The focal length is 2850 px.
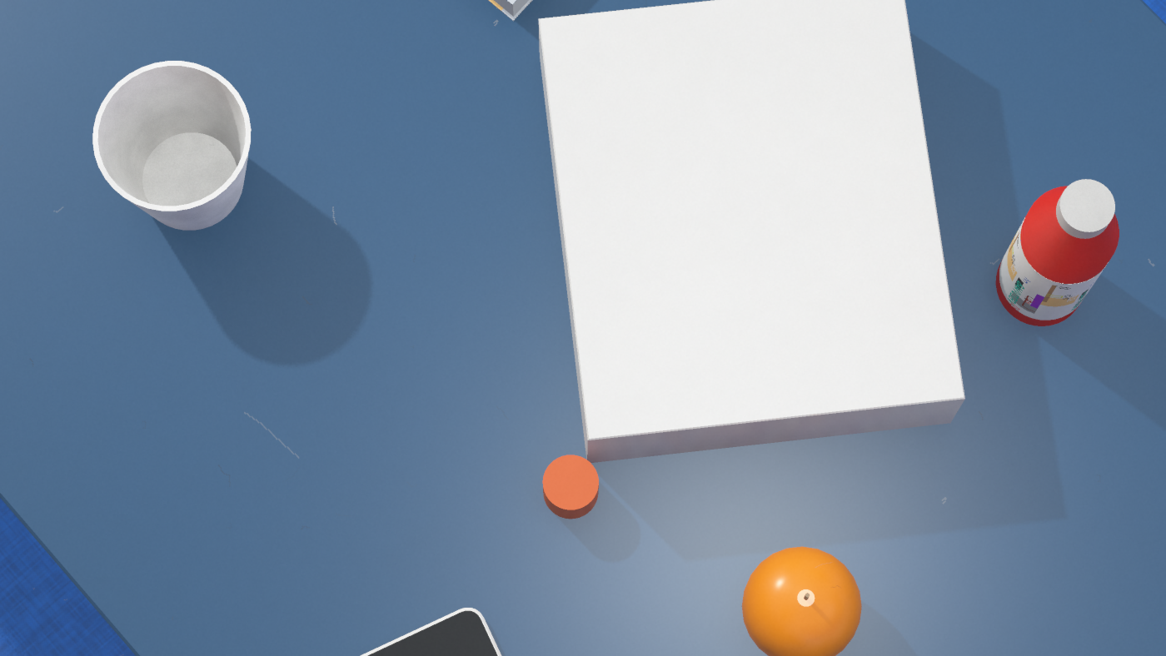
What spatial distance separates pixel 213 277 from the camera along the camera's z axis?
170.3cm

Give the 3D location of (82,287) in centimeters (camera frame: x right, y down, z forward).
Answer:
(-29.8, -2.4, 170.1)

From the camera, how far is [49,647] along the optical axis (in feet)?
8.245

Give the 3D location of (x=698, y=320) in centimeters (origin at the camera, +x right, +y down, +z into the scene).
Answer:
(6.6, -0.4, 162.9)

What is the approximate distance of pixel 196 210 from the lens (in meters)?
1.636

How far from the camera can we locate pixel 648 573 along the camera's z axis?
5.446ft

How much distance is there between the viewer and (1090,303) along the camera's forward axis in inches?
66.98

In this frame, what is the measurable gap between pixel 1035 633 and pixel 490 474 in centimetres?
33.0

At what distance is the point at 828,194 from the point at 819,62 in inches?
3.18

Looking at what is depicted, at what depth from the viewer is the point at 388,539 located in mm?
1664

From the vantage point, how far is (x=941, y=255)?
64.55 inches

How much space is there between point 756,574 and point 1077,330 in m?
0.254

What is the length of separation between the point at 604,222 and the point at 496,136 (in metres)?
0.118

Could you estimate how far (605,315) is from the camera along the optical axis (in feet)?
5.348
